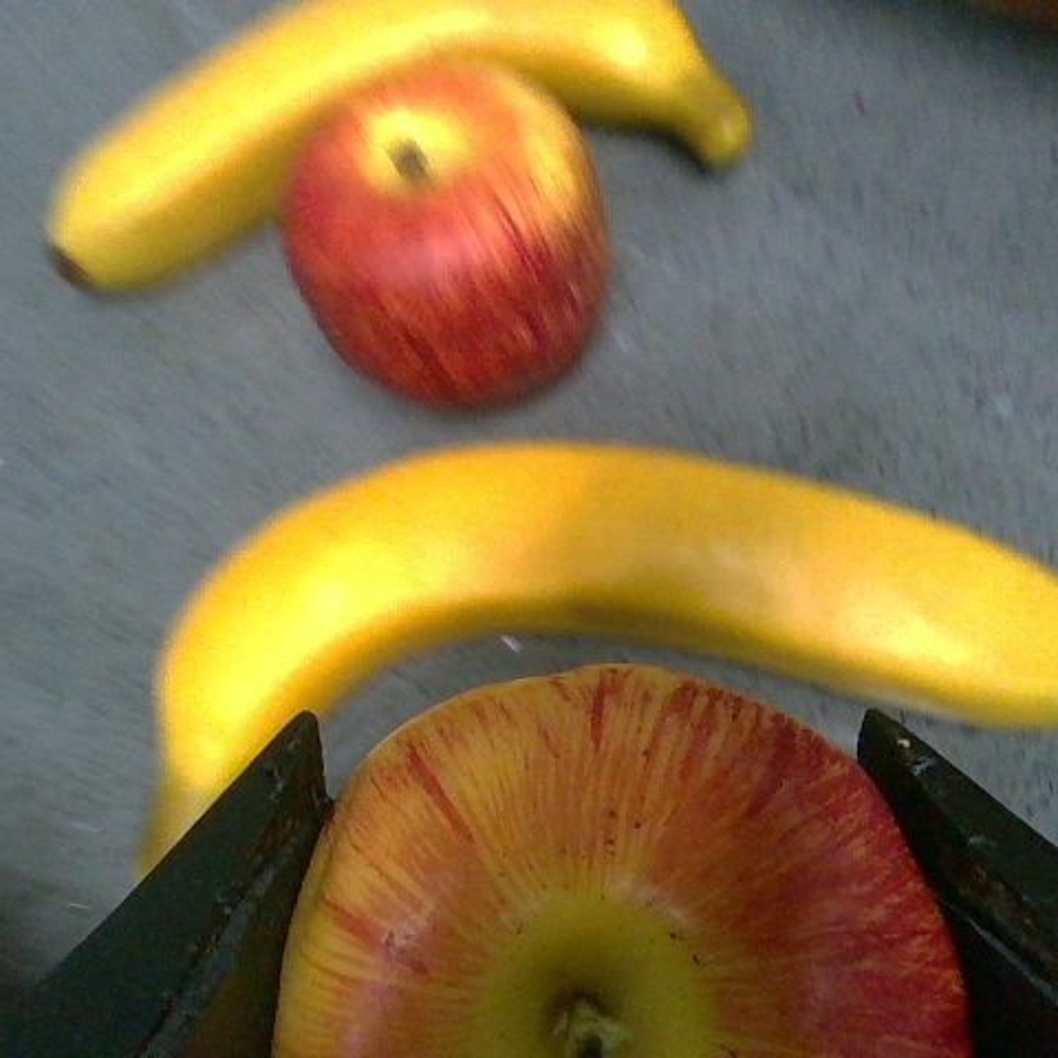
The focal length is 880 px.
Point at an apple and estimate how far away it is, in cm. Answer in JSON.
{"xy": [605, 860], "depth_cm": 7.2}
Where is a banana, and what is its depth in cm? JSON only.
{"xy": [814, 583], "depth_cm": 15.5}
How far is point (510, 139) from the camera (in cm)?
17.2
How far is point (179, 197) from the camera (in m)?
0.235
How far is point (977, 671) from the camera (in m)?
0.148
